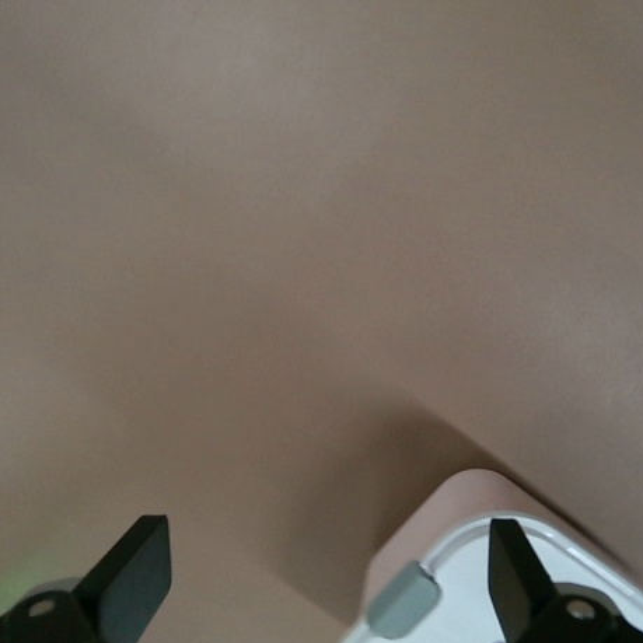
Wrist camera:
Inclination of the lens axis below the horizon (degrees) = 77
